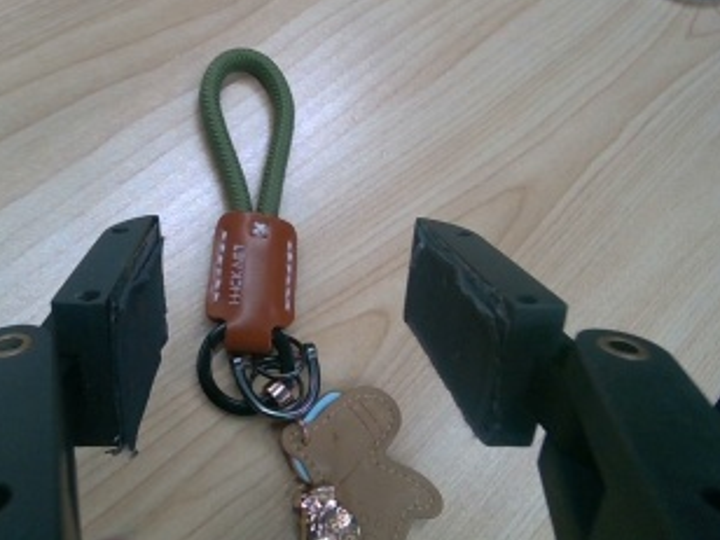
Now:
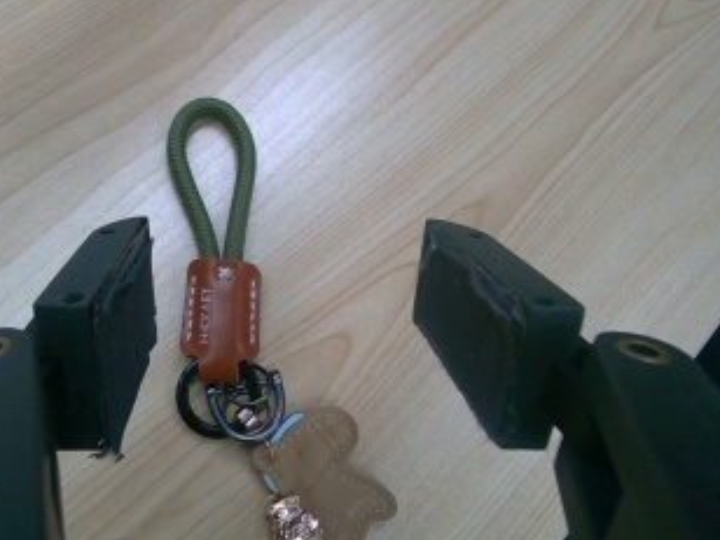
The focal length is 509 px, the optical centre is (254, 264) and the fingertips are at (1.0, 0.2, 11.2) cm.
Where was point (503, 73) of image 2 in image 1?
[543, 63]
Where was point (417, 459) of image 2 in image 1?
[461, 452]
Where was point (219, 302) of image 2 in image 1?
[252, 259]
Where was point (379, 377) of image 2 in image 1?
[420, 359]
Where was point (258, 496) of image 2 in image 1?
[285, 484]
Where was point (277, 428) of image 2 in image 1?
[310, 407]
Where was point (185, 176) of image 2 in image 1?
[219, 125]
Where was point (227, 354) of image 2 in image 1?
[260, 317]
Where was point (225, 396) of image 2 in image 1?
[253, 368]
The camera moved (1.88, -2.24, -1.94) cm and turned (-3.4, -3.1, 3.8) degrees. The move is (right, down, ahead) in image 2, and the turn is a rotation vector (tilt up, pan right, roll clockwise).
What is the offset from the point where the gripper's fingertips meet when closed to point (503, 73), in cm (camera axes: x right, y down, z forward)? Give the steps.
Match in image 1: (543, 63)
Lens distortion: small
With the camera's turn undone = (543, 63) rotated by (3.4, 3.1, -3.8) degrees = (573, -1)
Parallax in y = -1 - 73 = -74 px
Pixels from centre = -1 - 264 = -265 px
Depth = (focal length × move down - pixels from centre × move ahead) / parallax = (509 × (-2.24) - (-265) × (-1.94)) / (-74) = (-1140.16 - 514.1) / (-74) = -1654.26 / (-74) = 22.4 cm
Right of the camera = (x - centre x) × depth / focal length = (503 - 254) × 22.4 / 509 = 11.0 cm
Down from the camera = (y - centre y) × depth / focal length = (73 - 264) × 22.4 / 509 = -8.4 cm
Offset = (right, down, depth) - fingertips = (11.0, -8.4, 22.4) - (1.0, 0.2, 11.2) = (10.0, -8.6, 11.2) cm
If I closed now, would that point be between the fingertips? no
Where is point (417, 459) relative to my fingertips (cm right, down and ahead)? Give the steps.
Match in image 1: (461, 452)
Lens distortion: small
With the camera's turn undone = (461, 452) rotated by (3.4, 3.1, -3.8) degrees = (501, 408)
Parallax in x = 501 - 417 = 84 px
Pixels from centre = 501 - 254 = 247 px
Depth = (focal length × move right - pixels from centre × move ahead) / parallax = (509 × 1.88 - 247 × (-1.94)) / 84 = (956.92 - (-479.18)) / 84 = 1436.1 / 84 = 17.1 cm
Right of the camera = (x - centre x) × depth / focal length = (417 - 254) × 17.1 / 509 = 5.5 cm
Down from the camera = (y - centre y) × depth / focal length = (459 - 264) × 17.1 / 509 = 6.6 cm
Offset = (right, down, depth) - fingertips = (5.5, 6.6, 17.1) - (1.0, 0.2, 11.2) = (4.5, 6.4, 5.9) cm
If I closed now, would that point be between the fingertips? no
